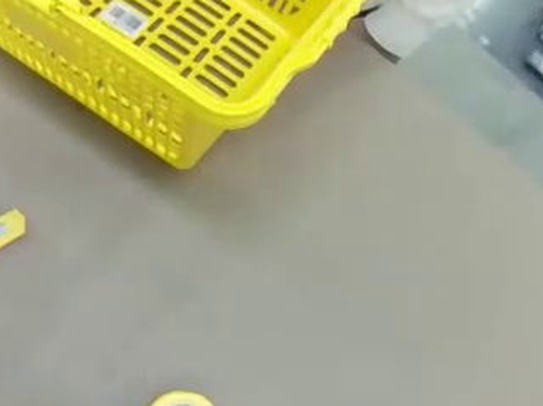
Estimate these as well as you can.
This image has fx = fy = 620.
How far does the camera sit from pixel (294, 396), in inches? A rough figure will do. ~19 in
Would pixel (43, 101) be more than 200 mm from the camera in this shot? Yes
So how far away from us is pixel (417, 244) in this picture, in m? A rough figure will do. ~0.57 m
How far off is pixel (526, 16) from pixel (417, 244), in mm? ~1856 mm
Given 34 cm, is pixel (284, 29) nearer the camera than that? No
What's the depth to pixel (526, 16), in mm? ~2077 mm
